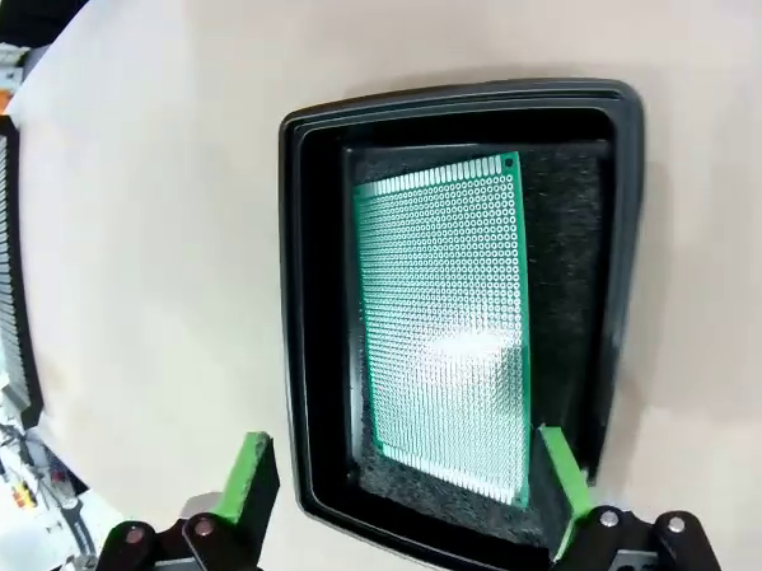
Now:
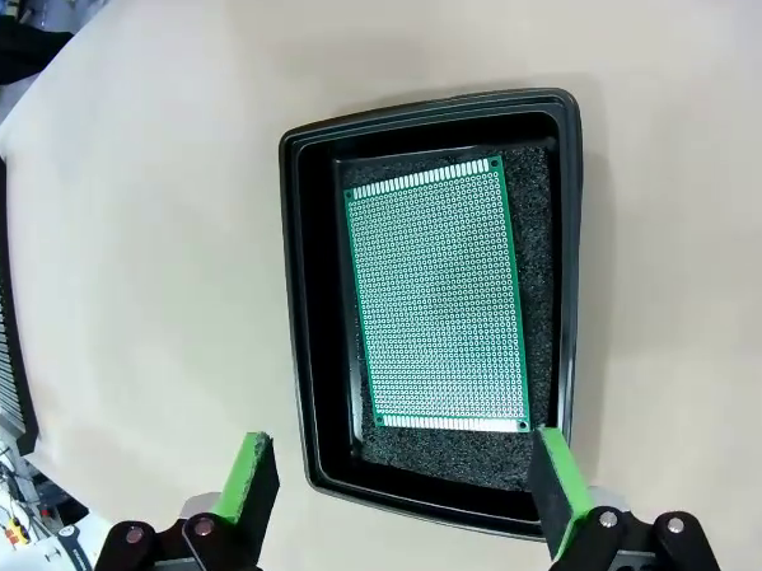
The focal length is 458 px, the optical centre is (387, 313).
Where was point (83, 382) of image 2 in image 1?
[84, 362]
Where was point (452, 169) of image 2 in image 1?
[481, 168]
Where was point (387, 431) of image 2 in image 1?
[387, 462]
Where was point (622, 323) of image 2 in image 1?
[668, 369]
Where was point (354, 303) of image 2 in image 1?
[359, 315]
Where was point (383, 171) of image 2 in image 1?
[401, 165]
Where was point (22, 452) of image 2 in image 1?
[26, 425]
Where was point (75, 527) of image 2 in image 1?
[79, 499]
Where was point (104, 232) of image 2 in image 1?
[107, 210]
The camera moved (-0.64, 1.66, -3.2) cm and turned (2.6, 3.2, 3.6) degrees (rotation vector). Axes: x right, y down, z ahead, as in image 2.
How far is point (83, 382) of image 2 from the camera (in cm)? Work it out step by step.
Same point in image 1: (84, 362)
Lens distortion: too large to triangulate
Depth by eye ~ 43.2 cm
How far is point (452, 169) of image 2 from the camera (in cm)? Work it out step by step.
Same point in image 1: (481, 168)
Lens distortion: small
Without the rotation = (481, 168) rotated by (-2.6, -3.2, -3.6) degrees = (445, 187)
Parallax in y = 187 - 169 = 18 px
Pixels from centre = 187 - 313 = -126 px
Depth = (focal length * move down - pixels from centre * move ahead) / parallax = (458 * 1.66 - (-126) * (-3.2)) / 18 = (760.28 - 403.2) / 18 = 357.08 / 18 = 19.8 cm
